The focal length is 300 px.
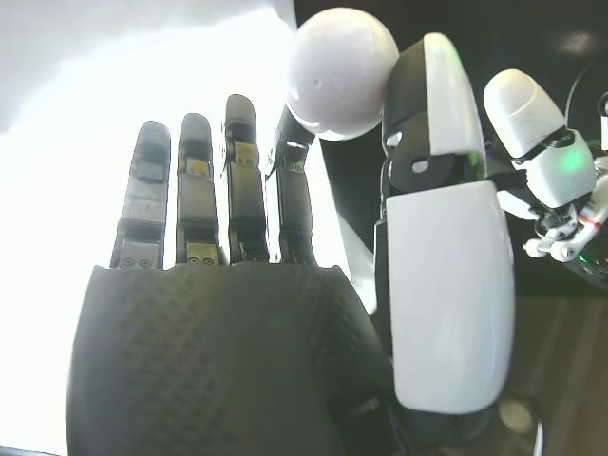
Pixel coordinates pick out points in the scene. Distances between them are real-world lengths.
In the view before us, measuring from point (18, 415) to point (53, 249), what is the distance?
8.16 inches

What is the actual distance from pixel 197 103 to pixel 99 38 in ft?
0.367

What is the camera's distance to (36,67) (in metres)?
0.262

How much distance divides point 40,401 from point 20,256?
18.4cm

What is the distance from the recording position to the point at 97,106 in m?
0.300

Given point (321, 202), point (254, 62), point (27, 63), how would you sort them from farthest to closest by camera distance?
1. point (321, 202)
2. point (254, 62)
3. point (27, 63)

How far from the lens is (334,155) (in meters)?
0.560

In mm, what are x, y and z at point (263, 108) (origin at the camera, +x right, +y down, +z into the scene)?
(-63, -185, 432)

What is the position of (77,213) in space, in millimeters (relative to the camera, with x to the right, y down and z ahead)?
(-244, -25, 312)

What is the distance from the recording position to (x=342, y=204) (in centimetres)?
64.3

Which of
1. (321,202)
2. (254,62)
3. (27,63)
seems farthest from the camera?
(321,202)

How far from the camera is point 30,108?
0.873 feet

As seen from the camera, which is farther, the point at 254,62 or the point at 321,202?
the point at 321,202

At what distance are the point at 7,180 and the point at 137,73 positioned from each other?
0.539 ft

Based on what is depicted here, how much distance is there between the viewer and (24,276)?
29.5 centimetres

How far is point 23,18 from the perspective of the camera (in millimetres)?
249

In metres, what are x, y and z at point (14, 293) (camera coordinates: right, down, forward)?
(-0.299, 0.058, 0.293)

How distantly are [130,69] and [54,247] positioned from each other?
8.05 inches

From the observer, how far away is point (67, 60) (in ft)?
0.902

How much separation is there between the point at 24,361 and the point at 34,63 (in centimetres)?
30.9

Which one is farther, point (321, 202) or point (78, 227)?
point (321, 202)

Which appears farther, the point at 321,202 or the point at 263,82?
the point at 321,202

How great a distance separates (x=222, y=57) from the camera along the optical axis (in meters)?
0.370
